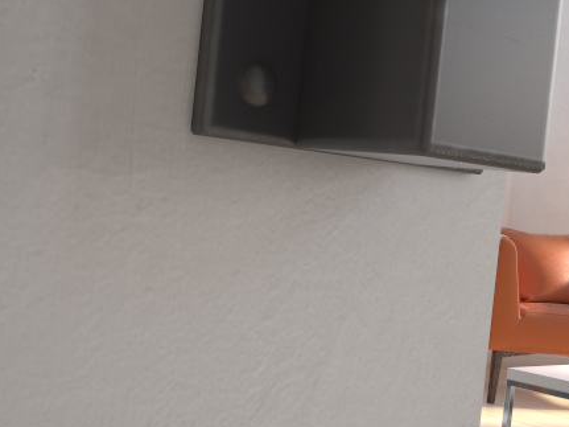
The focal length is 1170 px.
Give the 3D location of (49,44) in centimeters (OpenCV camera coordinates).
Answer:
(-6, -4, 29)

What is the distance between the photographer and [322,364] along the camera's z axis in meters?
0.36

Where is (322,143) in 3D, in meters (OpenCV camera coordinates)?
(0.01, -0.02, 0.33)

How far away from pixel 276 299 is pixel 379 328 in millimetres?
45

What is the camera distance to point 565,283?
5.72 metres

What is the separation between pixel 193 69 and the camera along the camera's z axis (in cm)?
32

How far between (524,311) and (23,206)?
17.4 feet

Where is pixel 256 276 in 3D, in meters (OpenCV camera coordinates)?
(-0.01, 0.02, 0.34)

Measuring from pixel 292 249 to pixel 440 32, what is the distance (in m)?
0.08

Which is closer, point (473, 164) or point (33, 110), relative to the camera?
point (33, 110)

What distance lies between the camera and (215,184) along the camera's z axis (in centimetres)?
33

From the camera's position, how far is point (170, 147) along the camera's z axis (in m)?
0.32

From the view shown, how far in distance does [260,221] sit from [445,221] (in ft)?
0.26

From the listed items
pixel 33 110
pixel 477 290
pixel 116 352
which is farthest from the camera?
pixel 477 290

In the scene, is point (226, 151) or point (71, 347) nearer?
point (71, 347)

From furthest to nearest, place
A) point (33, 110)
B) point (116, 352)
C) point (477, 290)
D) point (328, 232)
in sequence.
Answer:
point (477, 290) → point (328, 232) → point (116, 352) → point (33, 110)

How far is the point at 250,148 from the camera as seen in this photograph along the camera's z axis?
13.3 inches

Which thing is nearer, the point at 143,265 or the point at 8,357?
the point at 8,357

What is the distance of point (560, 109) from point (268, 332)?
21.6 feet

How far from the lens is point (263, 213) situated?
342 millimetres

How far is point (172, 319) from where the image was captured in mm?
325

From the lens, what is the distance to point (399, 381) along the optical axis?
384mm

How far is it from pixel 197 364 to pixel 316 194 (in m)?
0.06
